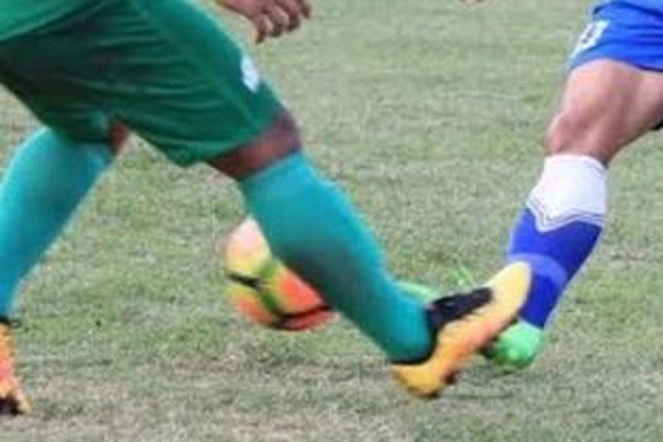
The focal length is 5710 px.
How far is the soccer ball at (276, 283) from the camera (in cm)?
1407.8
